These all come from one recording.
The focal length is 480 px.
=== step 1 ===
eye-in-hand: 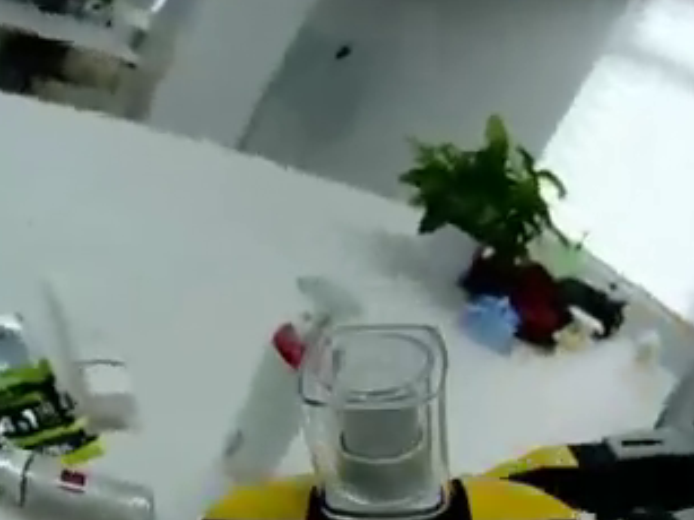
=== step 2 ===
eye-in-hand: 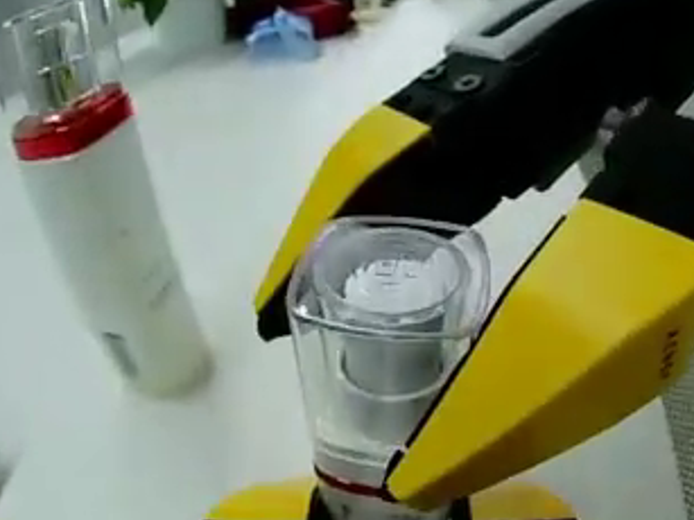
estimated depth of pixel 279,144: 42.0 centimeters
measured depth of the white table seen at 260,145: 41.8 centimeters
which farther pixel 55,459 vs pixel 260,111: pixel 260,111
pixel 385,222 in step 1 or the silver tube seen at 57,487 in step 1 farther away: pixel 385,222 in step 1
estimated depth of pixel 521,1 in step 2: 10.4 centimeters
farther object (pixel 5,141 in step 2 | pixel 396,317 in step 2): pixel 5,141 in step 2
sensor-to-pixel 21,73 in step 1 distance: 246.5 centimeters
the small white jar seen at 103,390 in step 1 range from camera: 30.8 centimeters
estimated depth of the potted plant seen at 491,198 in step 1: 99.8 centimeters
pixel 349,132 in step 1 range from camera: 308.1 centimeters
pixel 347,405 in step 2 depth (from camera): 7.1 centimeters
